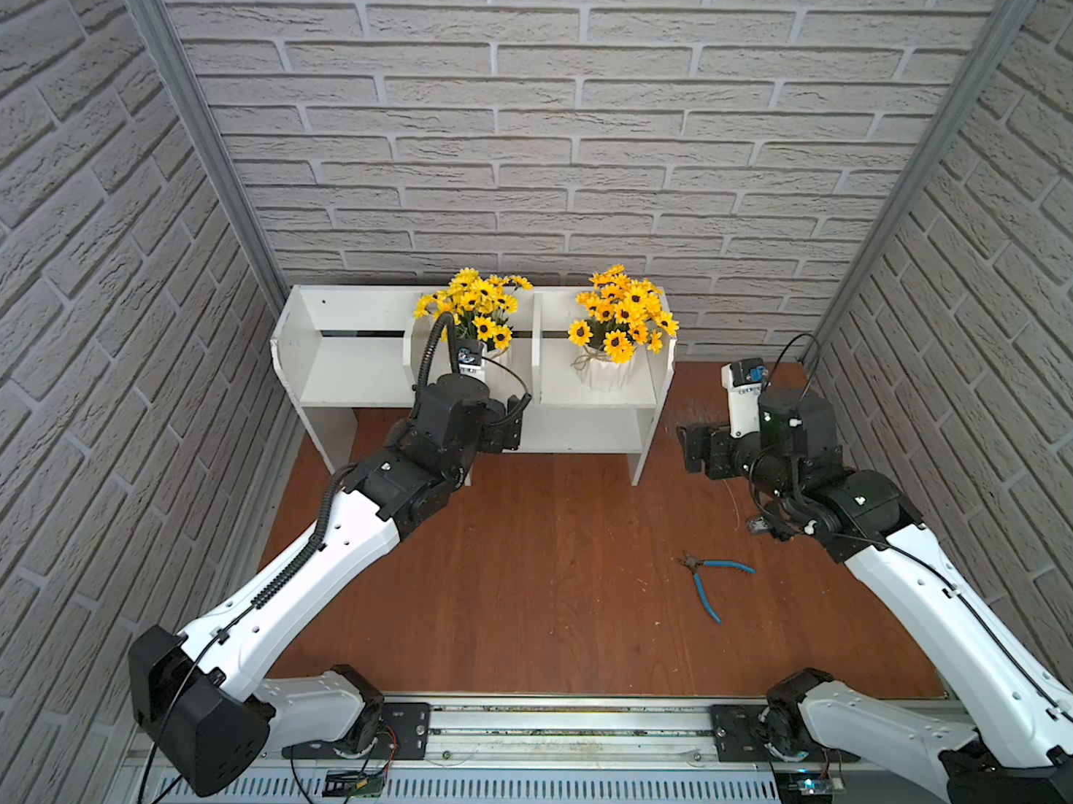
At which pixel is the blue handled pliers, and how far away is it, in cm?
(695, 565), 91.7 cm
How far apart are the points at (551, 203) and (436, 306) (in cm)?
37.6
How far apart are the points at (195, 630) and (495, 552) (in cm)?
56.7
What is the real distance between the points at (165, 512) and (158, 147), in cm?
54.3
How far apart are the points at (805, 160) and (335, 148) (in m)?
0.815
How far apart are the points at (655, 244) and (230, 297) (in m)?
0.816
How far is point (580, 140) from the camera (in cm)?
89.5
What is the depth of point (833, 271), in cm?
109.6
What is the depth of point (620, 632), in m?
0.849
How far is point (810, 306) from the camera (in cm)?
116.3
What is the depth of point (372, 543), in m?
0.479
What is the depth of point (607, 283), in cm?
76.1
